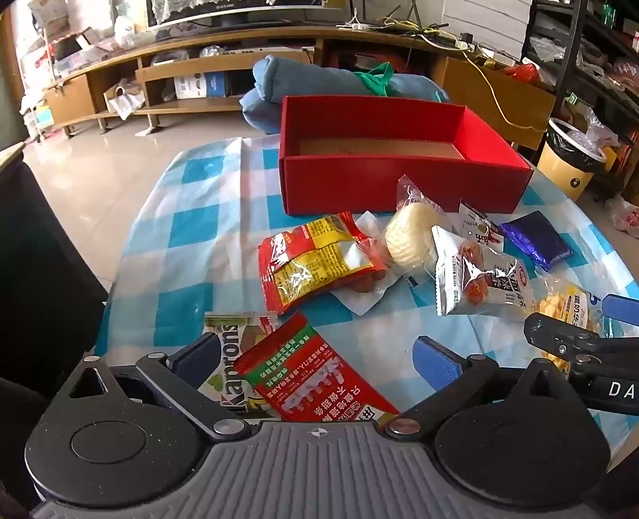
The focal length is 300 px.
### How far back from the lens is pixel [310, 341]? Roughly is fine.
I'd say 20 cm.

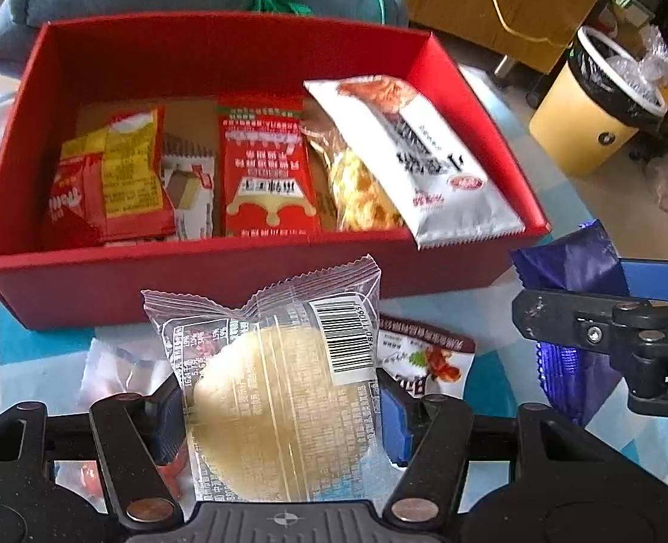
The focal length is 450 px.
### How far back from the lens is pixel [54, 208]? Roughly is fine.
I'd say 20 cm.

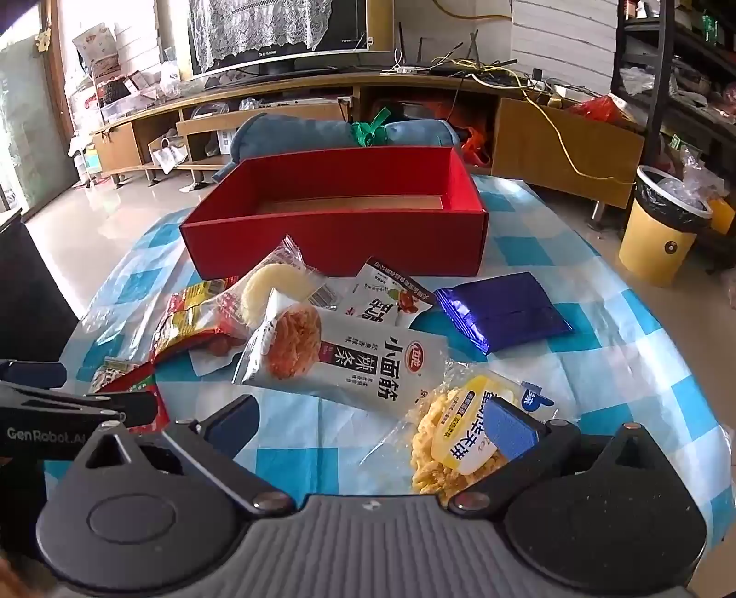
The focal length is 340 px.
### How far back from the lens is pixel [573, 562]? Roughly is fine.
I'd say 3 cm.

